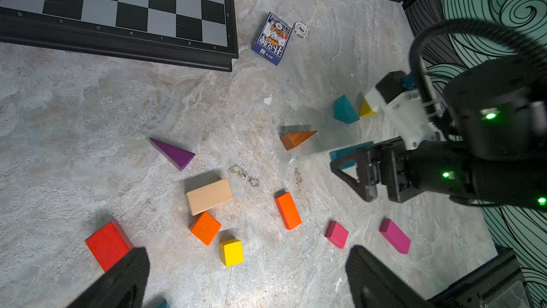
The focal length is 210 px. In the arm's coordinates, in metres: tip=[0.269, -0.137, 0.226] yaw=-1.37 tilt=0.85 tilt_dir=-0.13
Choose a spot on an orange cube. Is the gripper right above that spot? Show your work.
Orange cube: at (205, 228)
Spot straight below the gripper: (195, 226)
Offset right in the image ≈ 0.013 m
Offset up in the image ≈ -0.002 m
Image right, in the arm's axes = (cos(yaw), sin(yaw)) = (cos(-1.37), sin(-1.37)) = (0.199, -0.980)
Image up, in the arm's axes = (-sin(yaw), cos(yaw)) = (0.980, 0.199)
Move = offset right × image right + offset up × image up = 0.013 × (0.199, -0.980) + (-0.002) × (0.980, 0.199) = (0.001, -0.013) m
Target = tip + move = (0.269, -0.137) + (0.001, -0.013) = (0.270, -0.150) m
Distance to move = √(0.001² + (-0.013)²) = 0.013 m
Lined up (within 0.02 m)? 0.013 < 0.02, so yes
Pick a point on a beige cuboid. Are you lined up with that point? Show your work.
Beige cuboid: at (209, 196)
Spot straight below the gripper: (195, 226)
Offset right in the image ≈ 0.015 m
Offset up in the image ≈ 0.036 m
Image right, in the arm's axes = (cos(yaw), sin(yaw)) = (cos(-1.37), sin(-1.37)) = (0.199, -0.980)
Image up, in the arm's axes = (-sin(yaw), cos(yaw)) = (0.980, 0.199)
Move = offset right × image right + offset up × image up = 0.015 × (0.199, -0.980) + 0.036 × (0.980, 0.199) = (0.038, -0.008) m
Target = tip + move = (0.269, -0.137) + (0.038, -0.008) = (0.307, -0.145) m
Distance to move = √(0.038² + (-0.008)²) = 0.039 m
Lined up (within 0.02 m)? 0.039 ≥ 0.02, so no
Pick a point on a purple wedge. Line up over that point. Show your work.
Purple wedge: at (174, 153)
Spot straight below the gripper: (195, 226)
Offset right in the image ≈ -0.033 m
Offset up in the image ≈ 0.086 m
Image right, in the arm's axes = (cos(yaw), sin(yaw)) = (cos(-1.37), sin(-1.37)) = (0.199, -0.980)
Image up, in the arm's axes = (-sin(yaw), cos(yaw)) = (0.980, 0.199)
Move = offset right × image right + offset up × image up = -0.033 × (0.199, -0.980) + 0.086 × (0.980, 0.199) = (0.078, 0.049) m
Target = tip + move = (0.269, -0.137) + (0.078, 0.049) = (0.347, -0.088) m
Distance to move = √(0.078² + 0.049²) = 0.092 m
Lined up already (within 0.02 m)? 0.092 ≥ 0.02, so no
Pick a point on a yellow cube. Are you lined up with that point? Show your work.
Yellow cube: at (231, 251)
Spot straight below the gripper: (195, 226)
Offset right in the image ≈ 0.050 m
Offset up in the image ≈ -0.030 m
Image right, in the arm's axes = (cos(yaw), sin(yaw)) = (cos(-1.37), sin(-1.37)) = (0.199, -0.980)
Image up, in the arm's axes = (-sin(yaw), cos(yaw)) = (0.980, 0.199)
Move = offset right × image right + offset up × image up = 0.050 × (0.199, -0.980) + (-0.030) × (0.980, 0.199) = (-0.019, -0.055) m
Target = tip + move = (0.269, -0.137) + (-0.019, -0.055) = (0.250, -0.192) m
Distance to move = √((-0.019)² + (-0.055)²) = 0.058 m
Lined up (within 0.02 m)? 0.058 ≥ 0.02, so no
